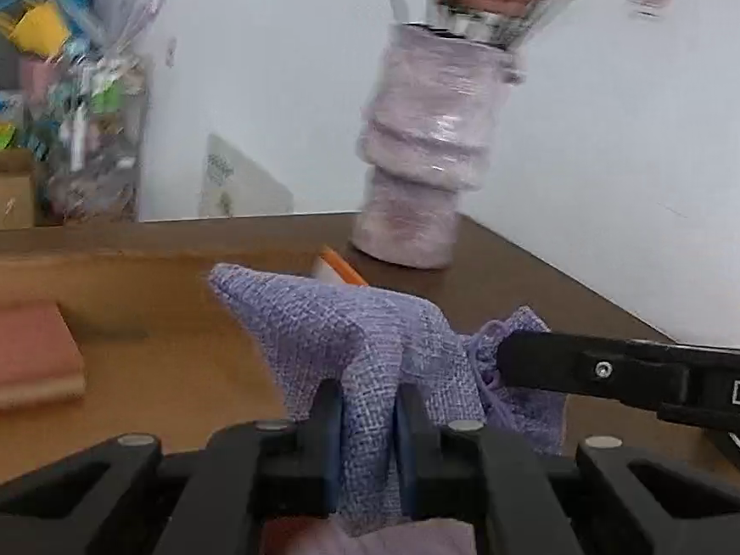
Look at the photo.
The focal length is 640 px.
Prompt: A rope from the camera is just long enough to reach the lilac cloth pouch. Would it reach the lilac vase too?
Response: No.

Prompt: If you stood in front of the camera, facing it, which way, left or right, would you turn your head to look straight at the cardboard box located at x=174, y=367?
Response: Right.

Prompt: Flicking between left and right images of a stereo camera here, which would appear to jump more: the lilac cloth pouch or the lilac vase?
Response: The lilac cloth pouch.

